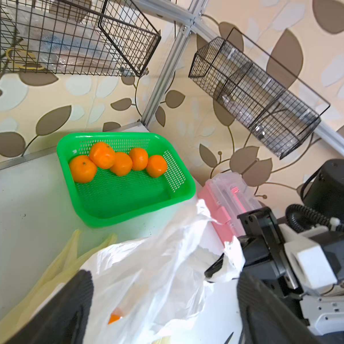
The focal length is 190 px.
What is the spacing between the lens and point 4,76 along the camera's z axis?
0.365 m

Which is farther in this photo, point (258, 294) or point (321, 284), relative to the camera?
point (321, 284)

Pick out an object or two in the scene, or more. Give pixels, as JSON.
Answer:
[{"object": "green basket", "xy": [129, 208]}]

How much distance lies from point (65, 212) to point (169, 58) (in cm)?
62.3

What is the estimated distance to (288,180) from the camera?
0.685 m

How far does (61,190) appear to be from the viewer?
1.650ft

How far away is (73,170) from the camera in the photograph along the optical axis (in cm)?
50.6

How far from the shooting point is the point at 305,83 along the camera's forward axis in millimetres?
564

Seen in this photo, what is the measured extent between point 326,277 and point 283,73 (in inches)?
23.09

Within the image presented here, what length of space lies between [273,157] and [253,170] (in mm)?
81

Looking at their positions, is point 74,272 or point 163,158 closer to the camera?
point 74,272

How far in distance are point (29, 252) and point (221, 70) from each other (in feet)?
2.327

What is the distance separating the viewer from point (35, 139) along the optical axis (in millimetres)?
523

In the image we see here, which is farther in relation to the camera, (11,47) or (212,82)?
(212,82)

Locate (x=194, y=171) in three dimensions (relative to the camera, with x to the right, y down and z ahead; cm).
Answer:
(10.2, -0.3, 88.4)

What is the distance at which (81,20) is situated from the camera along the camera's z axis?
373 mm

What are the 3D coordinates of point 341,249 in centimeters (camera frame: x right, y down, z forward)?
(14.2, 6.0, 16.5)

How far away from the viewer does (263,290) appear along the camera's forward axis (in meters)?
0.080
